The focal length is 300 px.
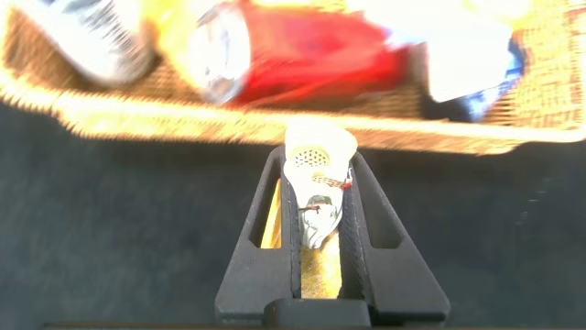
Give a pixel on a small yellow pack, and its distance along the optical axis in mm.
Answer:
(320, 187), 101 mm

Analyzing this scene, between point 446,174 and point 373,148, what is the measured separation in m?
0.075

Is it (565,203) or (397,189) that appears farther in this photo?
(565,203)

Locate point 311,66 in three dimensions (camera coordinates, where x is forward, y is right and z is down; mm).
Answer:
(162, 11, -55)

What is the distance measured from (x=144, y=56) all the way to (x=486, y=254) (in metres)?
0.326

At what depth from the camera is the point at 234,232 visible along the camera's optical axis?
9.08 inches

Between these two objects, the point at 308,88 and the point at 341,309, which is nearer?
the point at 341,309

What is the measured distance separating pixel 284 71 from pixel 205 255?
149 mm

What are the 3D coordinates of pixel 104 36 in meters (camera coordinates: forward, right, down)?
(0.160, -0.101, -0.072)

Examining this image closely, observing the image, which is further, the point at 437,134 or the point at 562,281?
the point at 562,281

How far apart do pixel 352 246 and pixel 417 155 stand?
20.6 centimetres

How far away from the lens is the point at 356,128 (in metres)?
0.196

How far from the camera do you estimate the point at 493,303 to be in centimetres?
26.1

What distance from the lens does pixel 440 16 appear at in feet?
0.655

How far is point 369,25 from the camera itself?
19.2cm

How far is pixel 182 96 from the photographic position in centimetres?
23.3

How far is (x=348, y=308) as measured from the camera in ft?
0.211

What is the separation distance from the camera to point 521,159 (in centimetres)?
28.7
